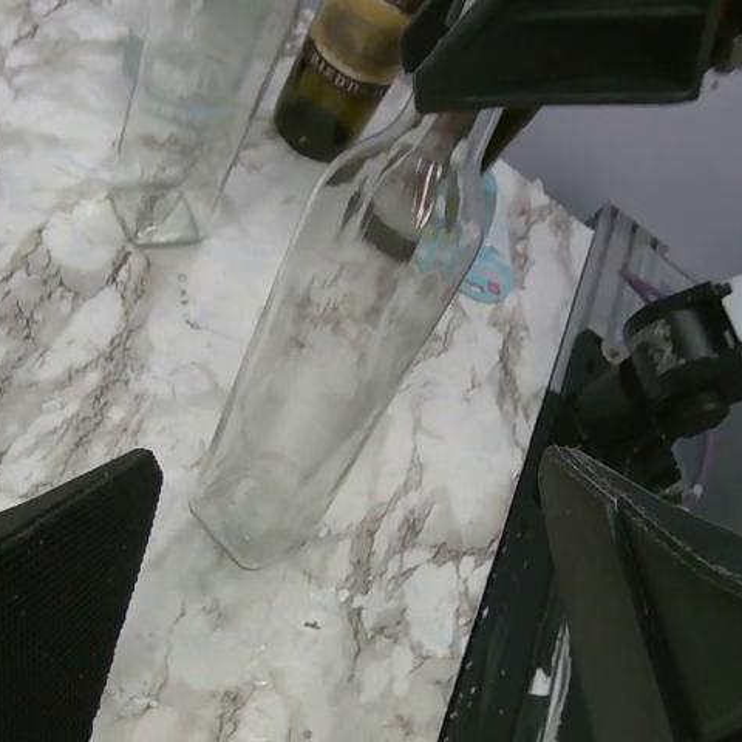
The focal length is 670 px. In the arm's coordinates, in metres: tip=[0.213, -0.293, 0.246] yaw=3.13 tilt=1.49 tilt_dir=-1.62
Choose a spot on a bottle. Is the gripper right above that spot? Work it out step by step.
Bottle: at (348, 61)
Going straight down, the gripper lands at: (149, 669)
Error right in the image ≈ 0.045 m
Error up in the image ≈ 0.388 m
Image right, in the arm's axes = (cos(yaw), sin(yaw)) = (cos(3.13), sin(3.13)) = (-1.000, 0.012)
Image up, in the arm's axes = (-sin(yaw), cos(yaw)) = (-0.012, -1.000)
Move = error right × image right + error up × image up = 0.045 × (-1.000, 0.012) + 0.388 × (-0.012, -1.000) = (-0.050, -0.387) m
New position = tip + move = (0.213, -0.293) + (-0.050, -0.387) = (0.163, -0.680) m
Distance to move = √((-0.050)² + (-0.387)²) = 0.390 m
Lined up (within 0.02 m)? 0.390 ≥ 0.02, so no
